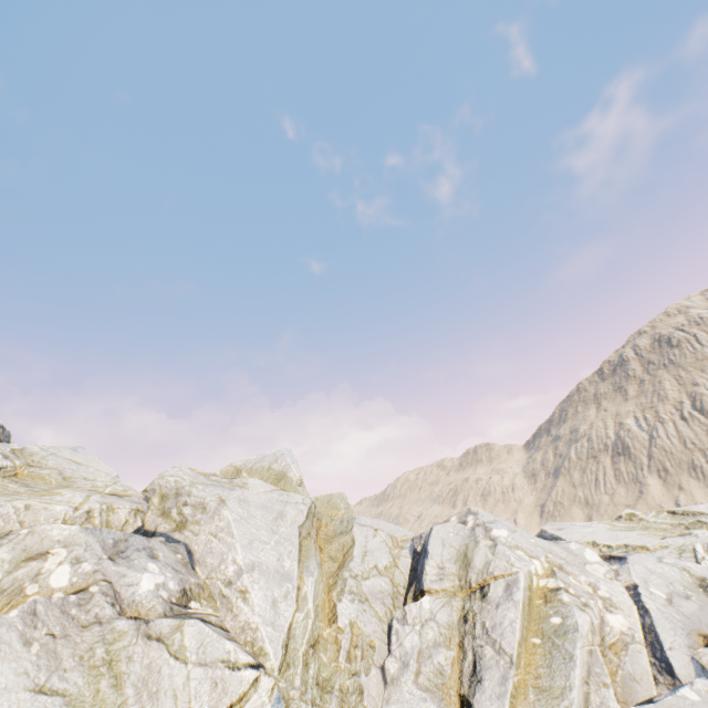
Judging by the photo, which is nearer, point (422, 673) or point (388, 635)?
point (422, 673)

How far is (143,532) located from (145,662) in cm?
598

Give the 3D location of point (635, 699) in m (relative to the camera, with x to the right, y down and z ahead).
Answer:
(7.56, 9.28, 9.50)

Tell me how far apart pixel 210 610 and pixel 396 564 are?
782 cm

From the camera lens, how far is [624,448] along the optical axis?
210ft

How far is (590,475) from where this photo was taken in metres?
66.5

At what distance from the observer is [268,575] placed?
11867 millimetres

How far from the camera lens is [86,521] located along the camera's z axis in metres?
12.7

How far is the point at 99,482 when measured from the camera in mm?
15383

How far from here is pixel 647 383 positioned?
246 ft

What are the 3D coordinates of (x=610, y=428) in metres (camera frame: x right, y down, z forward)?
(52.31, 15.25, 72.31)

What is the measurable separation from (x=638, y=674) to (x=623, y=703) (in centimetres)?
91

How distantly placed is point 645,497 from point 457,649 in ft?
197

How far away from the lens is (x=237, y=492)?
14859 mm

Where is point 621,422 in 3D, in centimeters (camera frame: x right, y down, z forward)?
(5377, 1369, 7125)

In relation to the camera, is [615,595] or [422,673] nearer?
[422,673]

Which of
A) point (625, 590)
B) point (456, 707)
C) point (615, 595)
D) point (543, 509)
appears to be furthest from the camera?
point (543, 509)

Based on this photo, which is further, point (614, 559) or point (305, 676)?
point (614, 559)

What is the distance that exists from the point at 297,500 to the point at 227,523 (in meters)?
3.73

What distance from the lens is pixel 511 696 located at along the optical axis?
895cm

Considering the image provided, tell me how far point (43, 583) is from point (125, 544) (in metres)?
2.08

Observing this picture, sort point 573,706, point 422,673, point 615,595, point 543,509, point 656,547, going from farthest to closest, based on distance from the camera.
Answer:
point 543,509 → point 656,547 → point 615,595 → point 422,673 → point 573,706

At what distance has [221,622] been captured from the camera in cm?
1046
